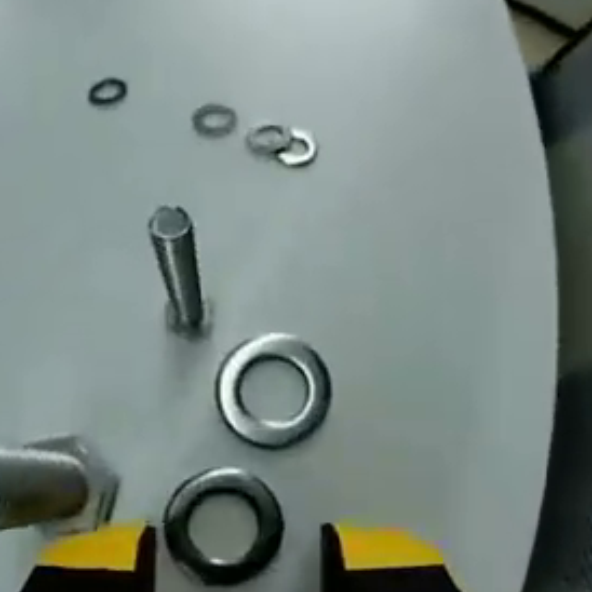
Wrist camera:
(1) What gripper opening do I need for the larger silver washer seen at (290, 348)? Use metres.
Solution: 0.036 metres.
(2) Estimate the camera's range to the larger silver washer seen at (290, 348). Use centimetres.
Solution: 15.0 centimetres.
